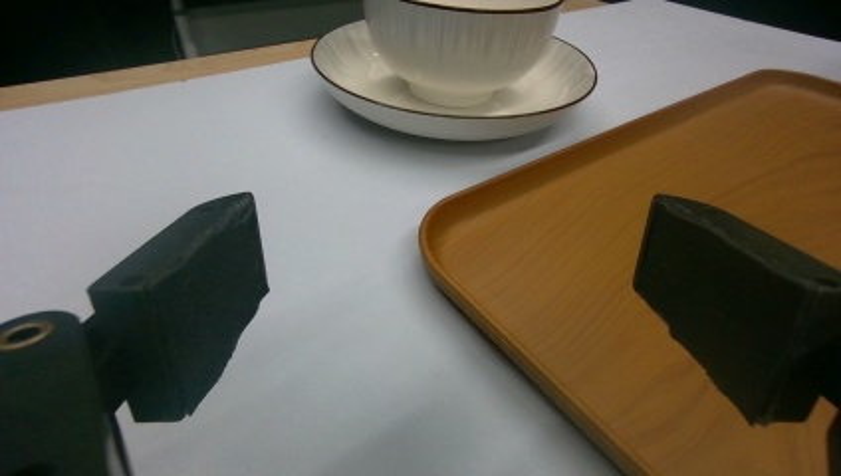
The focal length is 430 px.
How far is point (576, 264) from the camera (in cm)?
17.8
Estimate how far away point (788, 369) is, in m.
0.06
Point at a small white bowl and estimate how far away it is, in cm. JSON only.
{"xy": [459, 46], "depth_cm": 21.8}
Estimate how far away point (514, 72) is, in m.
0.24
